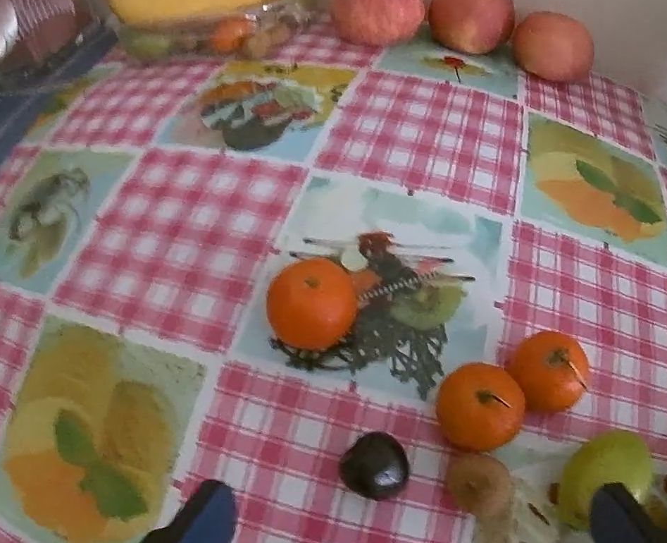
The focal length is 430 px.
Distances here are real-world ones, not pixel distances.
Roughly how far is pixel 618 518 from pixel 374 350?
135 mm

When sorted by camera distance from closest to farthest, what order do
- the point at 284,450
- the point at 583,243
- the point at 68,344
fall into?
the point at 284,450
the point at 68,344
the point at 583,243

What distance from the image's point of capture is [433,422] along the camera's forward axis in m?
0.177

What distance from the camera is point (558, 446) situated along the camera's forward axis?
166 millimetres

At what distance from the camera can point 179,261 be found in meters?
0.228

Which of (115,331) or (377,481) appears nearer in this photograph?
(377,481)

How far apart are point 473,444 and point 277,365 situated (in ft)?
0.309

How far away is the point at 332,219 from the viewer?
23.9cm

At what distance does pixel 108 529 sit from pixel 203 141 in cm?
23.7

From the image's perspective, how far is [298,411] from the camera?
7.17 inches

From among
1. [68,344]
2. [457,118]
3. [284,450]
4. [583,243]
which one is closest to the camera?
[284,450]

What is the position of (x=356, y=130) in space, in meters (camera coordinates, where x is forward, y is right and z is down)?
(0.278, 0.013, -0.094)

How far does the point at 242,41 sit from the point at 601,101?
1.048 ft

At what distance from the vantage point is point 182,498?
0.162 metres

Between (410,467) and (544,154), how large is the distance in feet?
0.737

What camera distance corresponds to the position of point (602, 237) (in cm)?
23.1

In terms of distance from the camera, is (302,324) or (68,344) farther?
(68,344)

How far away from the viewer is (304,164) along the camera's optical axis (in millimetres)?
262

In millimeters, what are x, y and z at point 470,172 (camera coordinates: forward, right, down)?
(256, 83, -64)

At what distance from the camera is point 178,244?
0.769ft

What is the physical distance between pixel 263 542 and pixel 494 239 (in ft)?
0.635

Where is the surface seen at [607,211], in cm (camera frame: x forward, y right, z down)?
(24.1, 17.5, -4.7)

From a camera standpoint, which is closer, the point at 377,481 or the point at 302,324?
the point at 377,481
